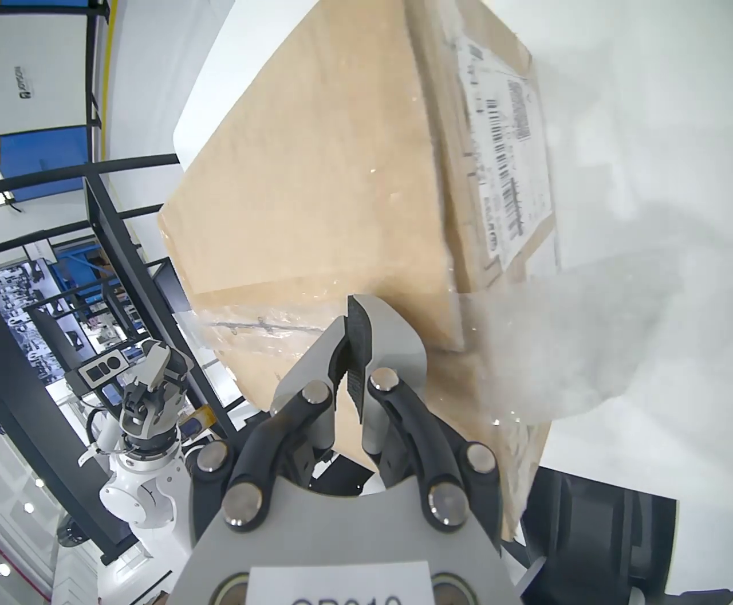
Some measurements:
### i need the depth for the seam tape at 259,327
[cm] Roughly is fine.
~21 cm

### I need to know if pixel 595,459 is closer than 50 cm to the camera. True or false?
True

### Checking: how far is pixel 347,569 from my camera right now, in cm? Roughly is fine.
~5 cm

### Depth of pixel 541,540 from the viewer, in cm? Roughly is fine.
~64 cm

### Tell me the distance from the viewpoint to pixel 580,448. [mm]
~263 mm

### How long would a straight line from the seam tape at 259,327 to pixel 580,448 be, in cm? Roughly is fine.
~33 cm

